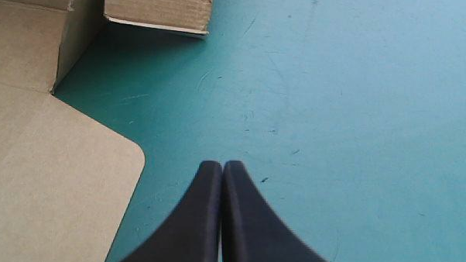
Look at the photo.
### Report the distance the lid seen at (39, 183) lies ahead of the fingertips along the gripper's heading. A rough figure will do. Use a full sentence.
The approach depth from the fingertips to the lid seen at (39, 183) is about 12 cm.

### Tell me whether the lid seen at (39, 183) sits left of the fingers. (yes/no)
yes

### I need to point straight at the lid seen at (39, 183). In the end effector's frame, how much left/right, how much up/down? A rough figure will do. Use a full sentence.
Aligning the claw with the lid seen at (39, 183) in the gripper frame takes 12 cm left and 8 cm down.

